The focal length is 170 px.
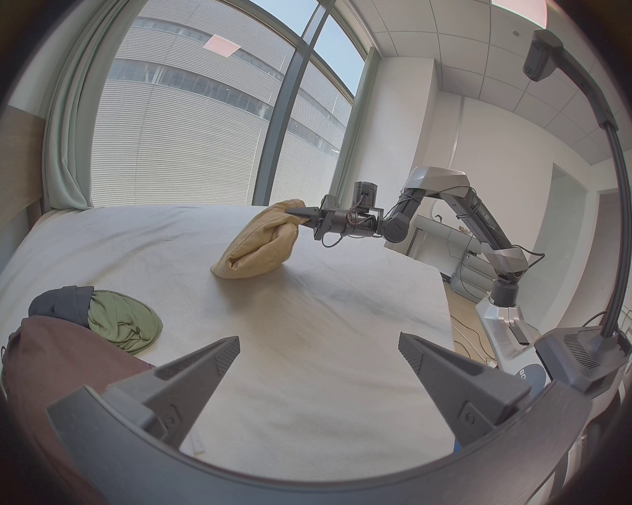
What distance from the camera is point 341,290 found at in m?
0.485

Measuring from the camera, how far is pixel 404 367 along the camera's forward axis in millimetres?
270

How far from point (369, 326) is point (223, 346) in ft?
1.184

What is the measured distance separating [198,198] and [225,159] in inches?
14.40

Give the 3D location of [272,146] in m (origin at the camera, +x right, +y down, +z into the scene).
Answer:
(-0.373, -0.917, 1.303)

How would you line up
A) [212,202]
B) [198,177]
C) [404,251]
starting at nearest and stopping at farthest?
[198,177] → [212,202] → [404,251]

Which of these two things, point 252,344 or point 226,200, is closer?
point 252,344

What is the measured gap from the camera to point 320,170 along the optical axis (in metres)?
1.949

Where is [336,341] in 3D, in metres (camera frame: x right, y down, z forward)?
(0.040, 0.172, 0.306)

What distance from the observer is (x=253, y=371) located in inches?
8.17

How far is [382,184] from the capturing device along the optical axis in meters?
1.904

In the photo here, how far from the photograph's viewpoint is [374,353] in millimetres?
296

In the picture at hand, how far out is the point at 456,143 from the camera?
5.843ft

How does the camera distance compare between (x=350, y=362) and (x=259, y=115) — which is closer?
(x=350, y=362)

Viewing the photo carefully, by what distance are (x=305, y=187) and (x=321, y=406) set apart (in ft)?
6.428

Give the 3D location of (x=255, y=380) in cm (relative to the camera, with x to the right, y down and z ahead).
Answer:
(-8.5, 17.8, 19.5)

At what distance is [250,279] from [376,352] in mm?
332

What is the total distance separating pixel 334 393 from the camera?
0.675 ft

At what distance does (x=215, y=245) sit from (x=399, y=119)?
7.715 feet

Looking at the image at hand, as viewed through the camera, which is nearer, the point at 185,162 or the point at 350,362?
the point at 350,362

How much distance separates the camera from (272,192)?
5.077 ft

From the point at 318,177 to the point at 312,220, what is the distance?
5.953ft

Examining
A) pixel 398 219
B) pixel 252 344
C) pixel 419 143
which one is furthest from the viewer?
pixel 419 143
